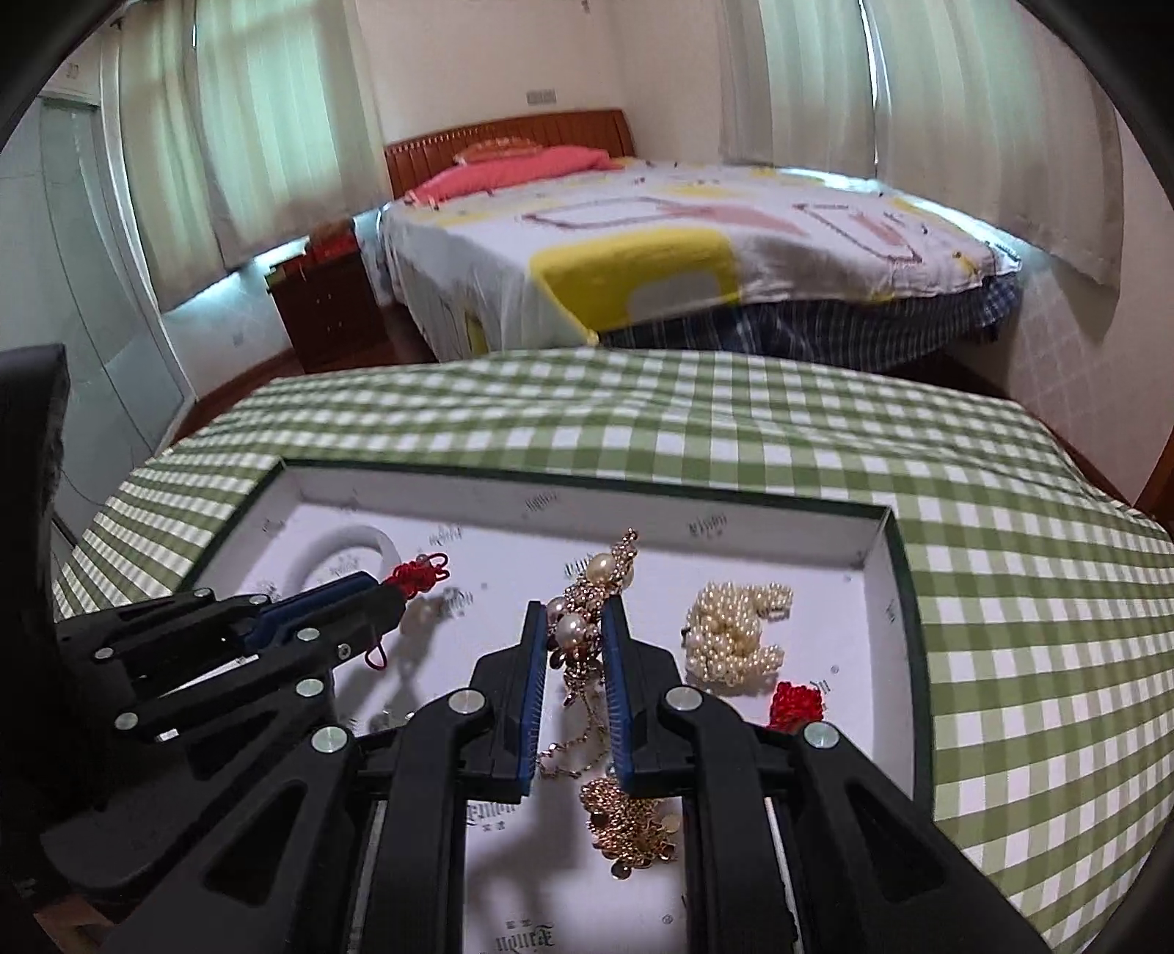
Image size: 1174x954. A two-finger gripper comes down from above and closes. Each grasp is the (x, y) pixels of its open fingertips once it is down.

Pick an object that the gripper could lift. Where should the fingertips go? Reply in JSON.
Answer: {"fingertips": [[655, 622], [807, 664]]}

